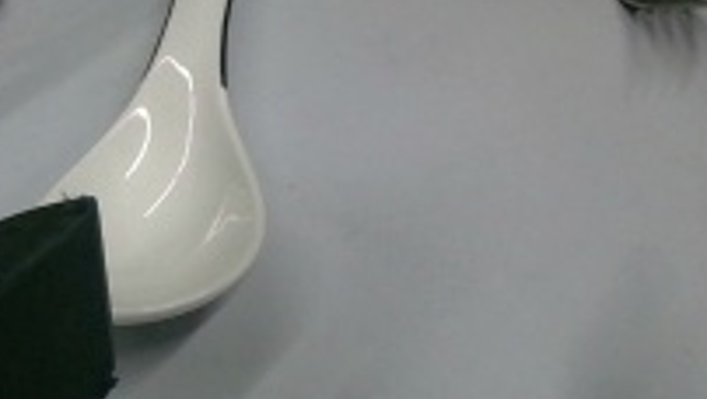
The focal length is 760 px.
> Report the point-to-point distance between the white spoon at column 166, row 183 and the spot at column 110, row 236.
16 mm
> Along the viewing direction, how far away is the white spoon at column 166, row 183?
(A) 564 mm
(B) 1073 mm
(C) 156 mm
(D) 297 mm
C
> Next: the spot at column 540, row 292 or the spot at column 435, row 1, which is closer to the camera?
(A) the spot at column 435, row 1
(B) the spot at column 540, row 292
B
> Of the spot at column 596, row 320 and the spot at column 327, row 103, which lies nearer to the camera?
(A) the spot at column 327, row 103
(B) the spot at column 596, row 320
B
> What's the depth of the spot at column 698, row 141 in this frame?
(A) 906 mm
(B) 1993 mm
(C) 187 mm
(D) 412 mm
C
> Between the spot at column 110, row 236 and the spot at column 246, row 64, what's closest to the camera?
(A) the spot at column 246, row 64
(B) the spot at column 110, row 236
B
